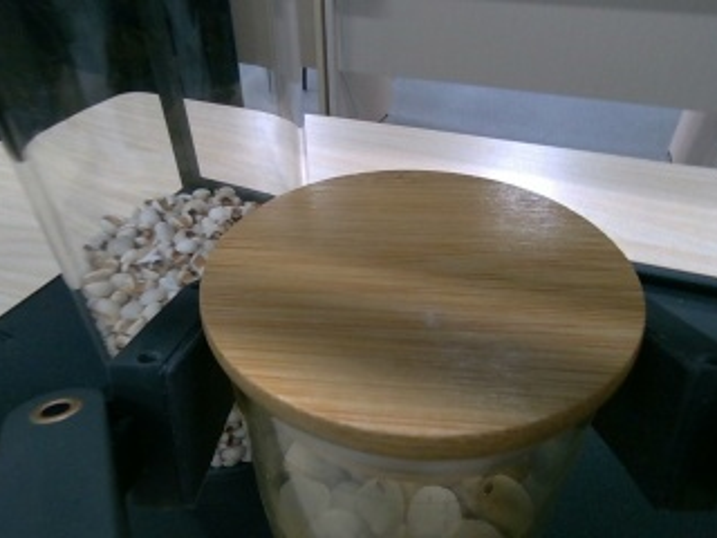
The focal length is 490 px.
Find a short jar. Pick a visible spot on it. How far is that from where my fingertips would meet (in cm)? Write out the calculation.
Where the fingertips would meet: pixel (398, 297), depth ≈ 11.2 cm
Short jar: pixel (422, 303), depth ≈ 7.6 cm
Forward = object depth − fingertip depth = 7.6 − 11.2 = -3.6 cm
Right of the fingertips ≈ 0.1 cm
Down from the fingertips ≈ -0.1 cm
Distance = √(forward² + right² + down²) = √((-3.6)² + 0.1² + (-0.1)²) = 3.6 cm
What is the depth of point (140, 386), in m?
0.069
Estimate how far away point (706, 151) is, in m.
1.665
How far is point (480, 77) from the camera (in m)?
1.729
